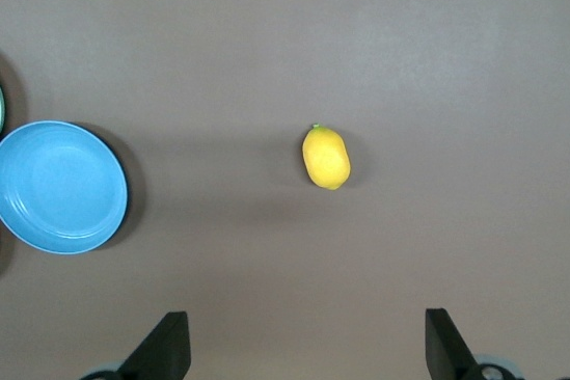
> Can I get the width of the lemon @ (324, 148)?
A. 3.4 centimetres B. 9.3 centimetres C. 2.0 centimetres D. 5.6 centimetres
D.
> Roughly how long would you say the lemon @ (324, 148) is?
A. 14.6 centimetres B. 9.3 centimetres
B.
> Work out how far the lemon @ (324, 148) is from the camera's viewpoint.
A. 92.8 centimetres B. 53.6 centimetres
B.
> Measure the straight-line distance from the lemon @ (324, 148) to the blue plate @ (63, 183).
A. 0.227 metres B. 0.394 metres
B.
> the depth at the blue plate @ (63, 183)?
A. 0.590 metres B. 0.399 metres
A.
